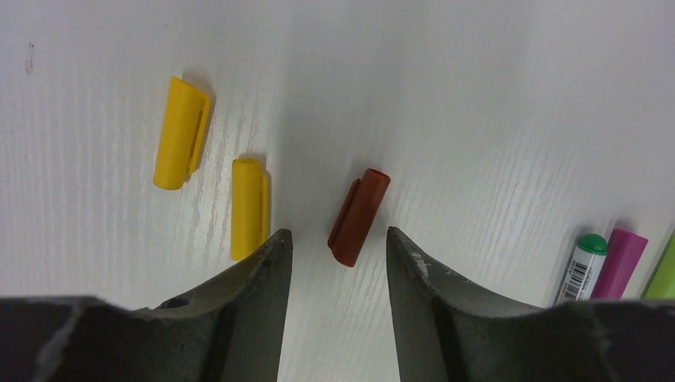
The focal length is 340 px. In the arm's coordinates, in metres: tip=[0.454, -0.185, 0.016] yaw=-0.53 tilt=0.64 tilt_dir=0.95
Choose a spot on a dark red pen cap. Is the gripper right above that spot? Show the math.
Dark red pen cap: pixel (355, 219)
Where the gripper would land: (338, 234)
Error right in the picture: about 0.007 m
Error up in the picture: about 0.009 m
Picture right, in the arm's axes = (cos(yaw), sin(yaw)) = (cos(-0.53), sin(-0.53)) = (0.863, -0.506)
Picture up, in the arm's axes = (-sin(yaw), cos(yaw)) = (0.506, 0.863)
Move = error right * picture right + error up * picture up = 0.007 * (0.863, -0.506) + 0.009 * (0.506, 0.863) = (0.011, 0.004) m
Goal = tip + move = (0.454, -0.185) + (0.011, 0.004) = (0.465, -0.181) m
Length of the move = sqrt(0.011^2 + 0.004^2) = 0.012 m
Lined up (within 0.02 m)? 0.012 < 0.02, so yes
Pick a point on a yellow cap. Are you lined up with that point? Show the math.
Yellow cap: pixel (189, 103)
Where the gripper would land: (338, 234)
Error right in the picture: about -0.055 m
Error up in the picture: about 0.056 m
Picture right, in the arm's axes = (cos(yaw), sin(yaw)) = (cos(-0.53), sin(-0.53)) = (0.863, -0.506)
Picture up, in the arm's axes = (-sin(yaw), cos(yaw)) = (0.506, 0.863)
Move = error right * picture right + error up * picture up = -0.055 * (0.863, -0.506) + 0.056 * (0.506, 0.863) = (-0.019, 0.076) m
Goal = tip + move = (0.454, -0.185) + (-0.019, 0.076) = (0.435, -0.109) m
Length of the move = sqrt((-0.019)^2 + 0.076^2) = 0.078 m
Lined up (within 0.02 m)? 0.078 >= 0.02, so no
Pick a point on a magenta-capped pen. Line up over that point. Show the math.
Magenta-capped pen: pixel (626, 244)
Where the gripper would land: (338, 234)
Error right in the picture: about 0.131 m
Error up in the picture: about -0.008 m
Picture right, in the arm's axes = (cos(yaw), sin(yaw)) = (cos(-0.53), sin(-0.53)) = (0.863, -0.506)
Picture up, in the arm's axes = (-sin(yaw), cos(yaw)) = (0.506, 0.863)
Move = error right * picture right + error up * picture up = 0.131 * (0.863, -0.506) + (-0.008) * (0.506, 0.863) = (0.109, -0.073) m
Goal = tip + move = (0.454, -0.185) + (0.109, -0.073) = (0.563, -0.258) m
Length of the move = sqrt(0.109^2 + (-0.073)^2) = 0.131 m
Lined up to begin with (within 0.02 m)? 0.131 >= 0.02, so no
